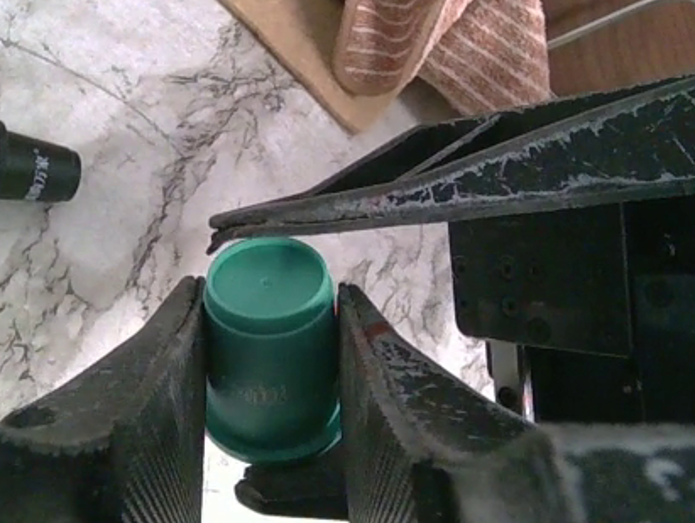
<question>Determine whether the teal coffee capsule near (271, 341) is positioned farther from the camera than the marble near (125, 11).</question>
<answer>No.</answer>
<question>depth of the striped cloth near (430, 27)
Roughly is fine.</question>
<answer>About 0.40 m.</answer>
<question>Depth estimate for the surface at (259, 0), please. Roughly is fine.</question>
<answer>About 0.41 m.</answer>
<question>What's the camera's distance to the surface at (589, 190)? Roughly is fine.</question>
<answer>About 0.13 m.</answer>
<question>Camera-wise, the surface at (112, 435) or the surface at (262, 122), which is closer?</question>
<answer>The surface at (112, 435).</answer>
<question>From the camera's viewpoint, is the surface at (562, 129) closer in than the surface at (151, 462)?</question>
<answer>No.</answer>
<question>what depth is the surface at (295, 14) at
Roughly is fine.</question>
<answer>About 0.43 m.</answer>
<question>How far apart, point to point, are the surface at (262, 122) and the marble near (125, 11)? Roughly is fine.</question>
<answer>About 0.10 m.</answer>
